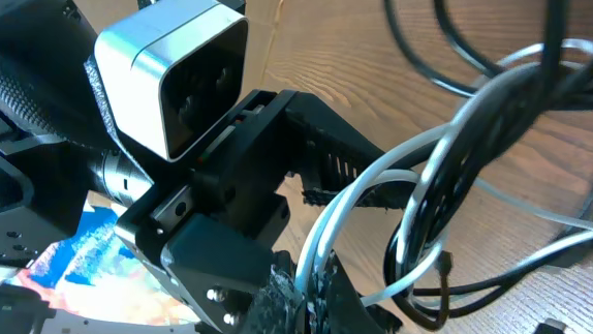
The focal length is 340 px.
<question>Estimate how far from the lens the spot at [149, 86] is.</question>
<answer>Roughly 95 mm</answer>
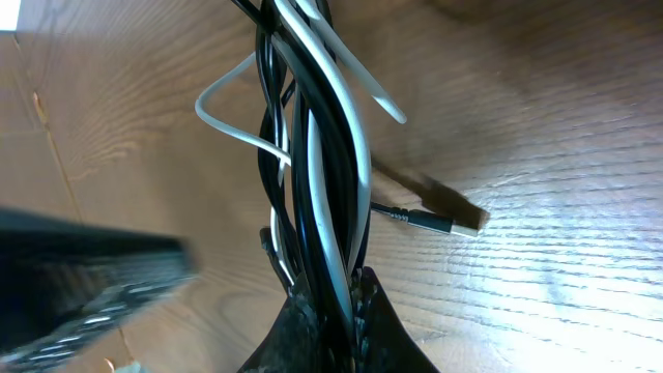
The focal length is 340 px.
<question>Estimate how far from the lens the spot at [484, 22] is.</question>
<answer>Roughly 141 mm</answer>
